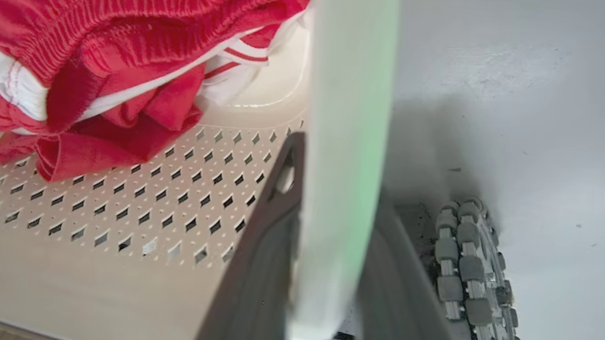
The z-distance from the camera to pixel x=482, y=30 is 324 mm.
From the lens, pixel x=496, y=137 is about 390 mm away.
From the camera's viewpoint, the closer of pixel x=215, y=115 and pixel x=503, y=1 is pixel x=215, y=115.
